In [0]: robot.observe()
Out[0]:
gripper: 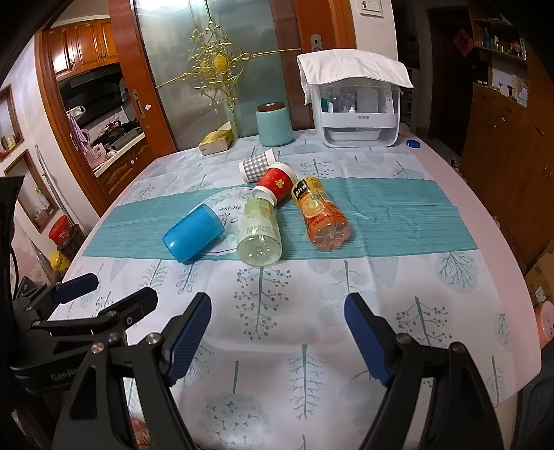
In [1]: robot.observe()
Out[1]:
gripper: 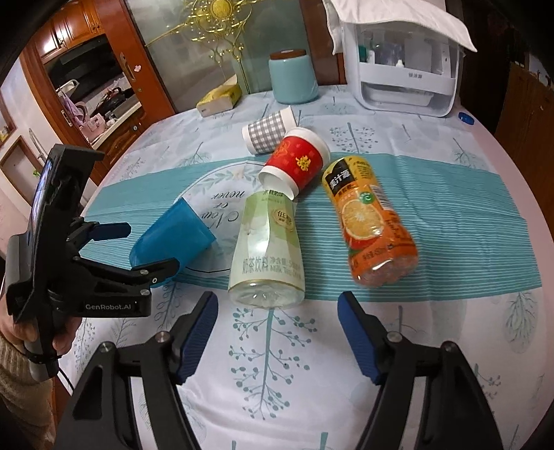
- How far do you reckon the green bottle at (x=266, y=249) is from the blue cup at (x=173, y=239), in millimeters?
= 115
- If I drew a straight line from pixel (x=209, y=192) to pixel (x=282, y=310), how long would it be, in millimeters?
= 213
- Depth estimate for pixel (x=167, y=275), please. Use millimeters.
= 173
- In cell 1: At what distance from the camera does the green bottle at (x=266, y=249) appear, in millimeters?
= 164
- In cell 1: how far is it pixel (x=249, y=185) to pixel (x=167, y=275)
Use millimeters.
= 179
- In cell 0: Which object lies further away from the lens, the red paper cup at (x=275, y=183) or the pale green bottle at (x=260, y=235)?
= red paper cup
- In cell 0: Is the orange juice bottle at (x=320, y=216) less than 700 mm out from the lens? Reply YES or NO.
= YES.
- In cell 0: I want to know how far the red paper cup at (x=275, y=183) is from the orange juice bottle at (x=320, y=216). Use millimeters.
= 134
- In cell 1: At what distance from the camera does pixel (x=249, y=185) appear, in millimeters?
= 300
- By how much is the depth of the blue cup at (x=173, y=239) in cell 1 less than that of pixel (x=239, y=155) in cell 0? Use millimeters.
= 424
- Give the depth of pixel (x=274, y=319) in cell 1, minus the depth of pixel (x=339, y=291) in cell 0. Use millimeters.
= -82
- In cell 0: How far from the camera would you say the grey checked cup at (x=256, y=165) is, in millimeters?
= 459
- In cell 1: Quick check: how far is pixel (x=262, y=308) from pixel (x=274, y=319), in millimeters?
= 16
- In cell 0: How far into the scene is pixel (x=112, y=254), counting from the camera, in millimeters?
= 408
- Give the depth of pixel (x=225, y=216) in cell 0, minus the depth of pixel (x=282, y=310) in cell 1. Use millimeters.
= 227
